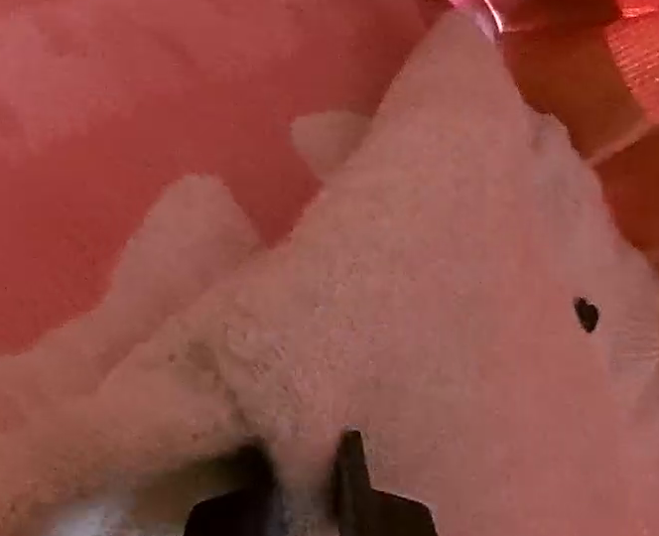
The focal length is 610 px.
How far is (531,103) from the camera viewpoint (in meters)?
0.289

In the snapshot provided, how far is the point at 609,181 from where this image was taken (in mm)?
307

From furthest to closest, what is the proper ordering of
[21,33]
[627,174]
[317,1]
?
[627,174] > [317,1] > [21,33]

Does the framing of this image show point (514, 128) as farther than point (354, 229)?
Yes

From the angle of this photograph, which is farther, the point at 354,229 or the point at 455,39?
the point at 455,39

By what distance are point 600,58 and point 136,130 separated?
22.2 cm

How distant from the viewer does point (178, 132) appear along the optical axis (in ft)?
0.475

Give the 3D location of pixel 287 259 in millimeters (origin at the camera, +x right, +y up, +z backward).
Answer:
(-10, 2, -142)

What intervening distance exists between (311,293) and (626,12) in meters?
0.222

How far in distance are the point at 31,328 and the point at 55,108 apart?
49 millimetres

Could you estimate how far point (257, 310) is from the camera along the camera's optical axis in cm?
12.6

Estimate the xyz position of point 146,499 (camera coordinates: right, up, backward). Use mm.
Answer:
(-33, -42, -102)

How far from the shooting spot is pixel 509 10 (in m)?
0.283

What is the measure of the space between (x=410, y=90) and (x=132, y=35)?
0.108 metres

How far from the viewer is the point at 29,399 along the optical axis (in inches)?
3.85

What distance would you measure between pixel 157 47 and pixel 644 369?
0.309 meters

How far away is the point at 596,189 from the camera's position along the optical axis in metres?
0.298

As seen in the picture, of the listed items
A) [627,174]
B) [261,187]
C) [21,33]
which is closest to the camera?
[21,33]

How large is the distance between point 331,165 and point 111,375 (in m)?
0.103

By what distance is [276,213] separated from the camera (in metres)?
0.161

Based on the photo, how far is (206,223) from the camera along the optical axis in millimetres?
141

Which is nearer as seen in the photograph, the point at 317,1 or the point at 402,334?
the point at 402,334

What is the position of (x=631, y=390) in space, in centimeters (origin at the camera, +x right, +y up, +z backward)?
(17.3, -6.8, -31.5)
